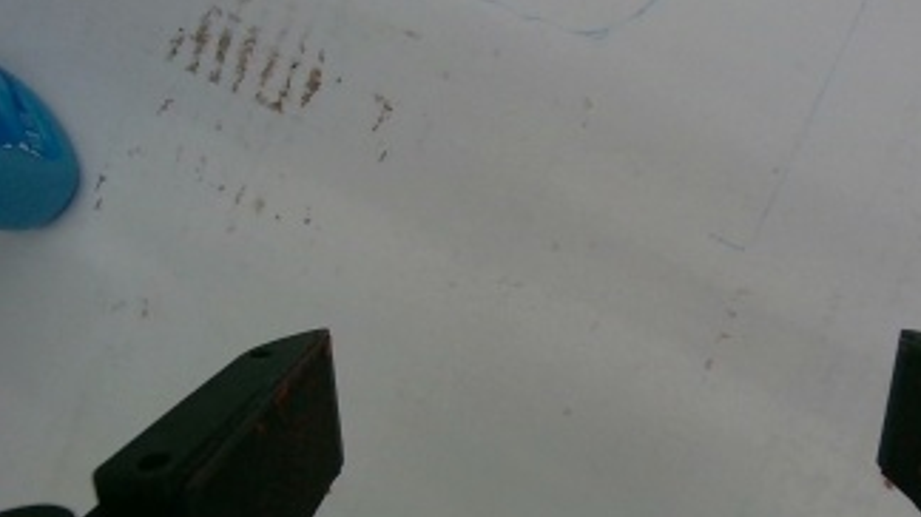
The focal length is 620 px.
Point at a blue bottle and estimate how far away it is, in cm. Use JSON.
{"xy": [12, 163], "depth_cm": 25.2}
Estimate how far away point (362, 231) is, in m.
0.26
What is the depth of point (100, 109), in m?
0.28
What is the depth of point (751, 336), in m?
0.24
